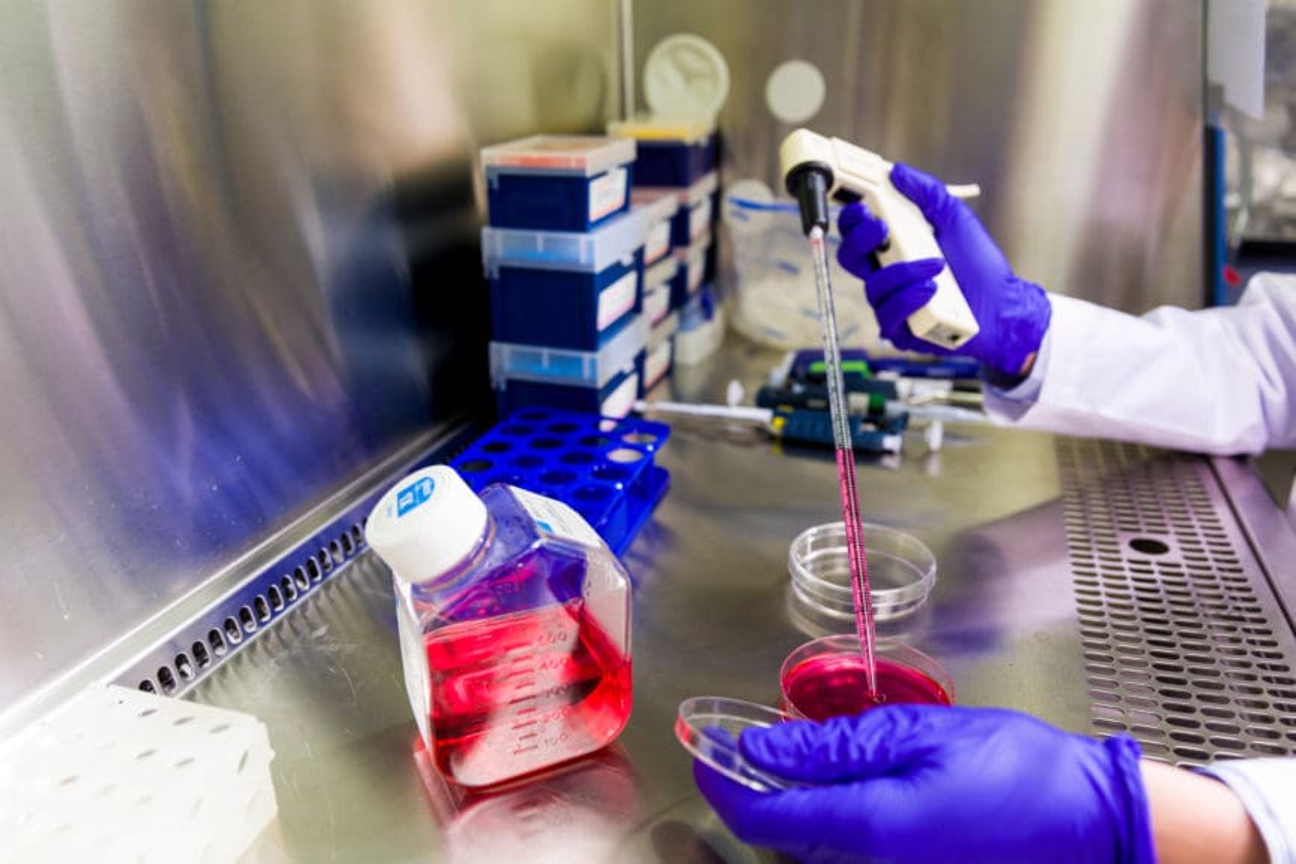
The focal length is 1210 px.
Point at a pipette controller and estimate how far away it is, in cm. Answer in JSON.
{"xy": [899, 214], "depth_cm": 63.8}
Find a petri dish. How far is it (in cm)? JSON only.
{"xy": [845, 676], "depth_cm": 50.1}
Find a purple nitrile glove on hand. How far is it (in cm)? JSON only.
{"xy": [968, 263], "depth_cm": 68.0}
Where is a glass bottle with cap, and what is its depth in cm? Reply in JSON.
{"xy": [503, 624], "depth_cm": 45.1}
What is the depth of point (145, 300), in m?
0.488
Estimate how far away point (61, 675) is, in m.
0.465
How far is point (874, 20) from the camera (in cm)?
84.1
